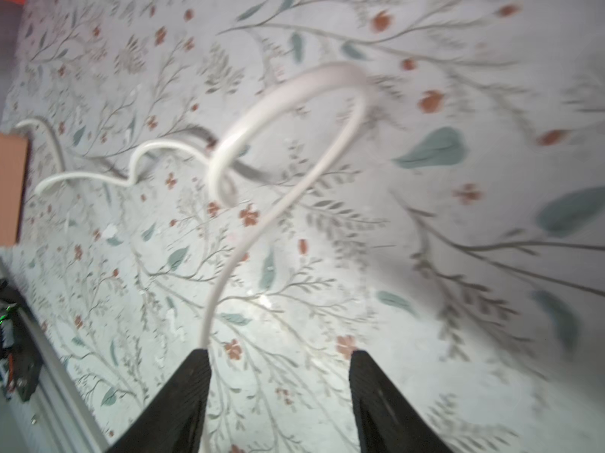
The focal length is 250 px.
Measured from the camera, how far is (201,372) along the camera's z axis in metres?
0.09

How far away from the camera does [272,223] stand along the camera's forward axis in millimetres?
181

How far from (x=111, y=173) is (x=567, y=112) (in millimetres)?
359

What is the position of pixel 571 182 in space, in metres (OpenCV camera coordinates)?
(0.117, -0.018, 0.123)

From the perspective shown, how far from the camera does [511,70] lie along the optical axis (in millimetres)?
131

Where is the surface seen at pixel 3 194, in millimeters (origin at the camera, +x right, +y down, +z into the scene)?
(-448, -45, 337)

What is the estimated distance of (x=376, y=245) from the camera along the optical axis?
154 millimetres

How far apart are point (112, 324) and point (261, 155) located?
0.782 ft

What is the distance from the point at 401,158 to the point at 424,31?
2.58 inches

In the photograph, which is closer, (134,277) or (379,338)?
(379,338)

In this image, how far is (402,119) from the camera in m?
0.15

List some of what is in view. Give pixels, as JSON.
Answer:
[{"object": "cord", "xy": [264, 103]}]

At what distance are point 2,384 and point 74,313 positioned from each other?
21.2 centimetres

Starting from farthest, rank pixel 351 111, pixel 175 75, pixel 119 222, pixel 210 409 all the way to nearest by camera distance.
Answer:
1. pixel 119 222
2. pixel 175 75
3. pixel 210 409
4. pixel 351 111

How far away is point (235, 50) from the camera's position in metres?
0.20

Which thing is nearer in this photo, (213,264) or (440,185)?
(440,185)

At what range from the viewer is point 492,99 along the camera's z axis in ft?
0.44

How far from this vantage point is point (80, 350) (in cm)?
28.1
